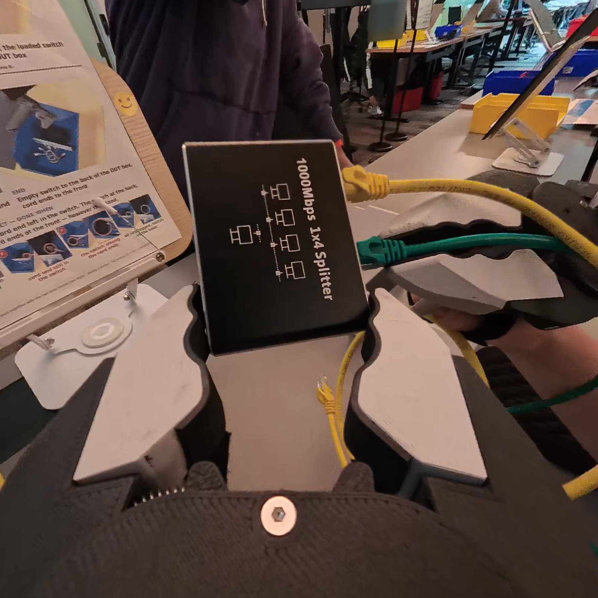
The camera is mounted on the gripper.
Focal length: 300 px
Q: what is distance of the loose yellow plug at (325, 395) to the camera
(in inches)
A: 13.4 inches
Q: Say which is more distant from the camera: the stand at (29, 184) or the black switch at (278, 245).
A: the stand
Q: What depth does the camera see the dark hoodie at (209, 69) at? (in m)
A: 0.583 metres
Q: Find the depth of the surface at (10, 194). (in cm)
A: 29.0 centimetres
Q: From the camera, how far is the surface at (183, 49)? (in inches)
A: 21.5 inches
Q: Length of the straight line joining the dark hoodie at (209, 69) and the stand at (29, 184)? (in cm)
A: 44.3 centimetres
